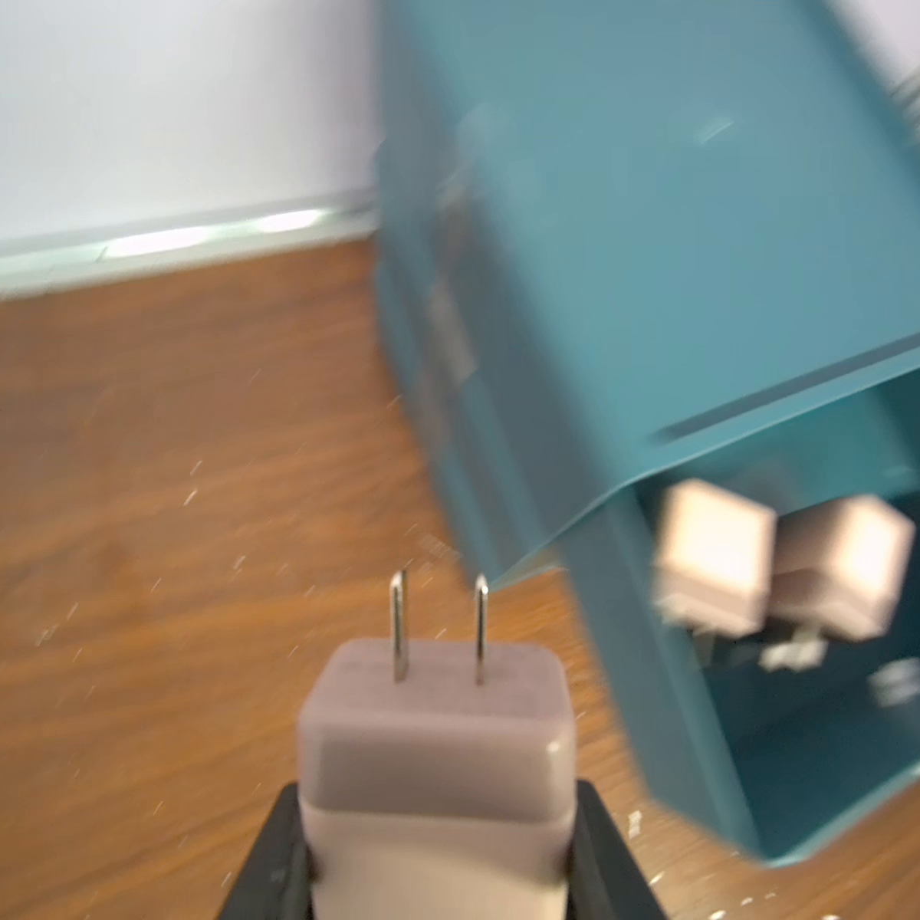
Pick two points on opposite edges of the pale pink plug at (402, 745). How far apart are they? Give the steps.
Physical size ≈ 3.6 cm
Opposite edges: (297, 745), (576, 745)
Apparent size = 576 − 297 = 279 px
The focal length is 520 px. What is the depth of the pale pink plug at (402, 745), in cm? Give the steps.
Distance from the camera = focal length × physical size / apparent size = 520 × 3.6 / 279 = 6.7 cm
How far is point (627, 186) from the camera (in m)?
0.173
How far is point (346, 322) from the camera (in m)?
0.409
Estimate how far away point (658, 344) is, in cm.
15.6
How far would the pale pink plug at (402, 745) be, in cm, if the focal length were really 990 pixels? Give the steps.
Distance from the camera = focal length × physical size / apparent size = 990 × 3.6 / 279 = 12.8 cm
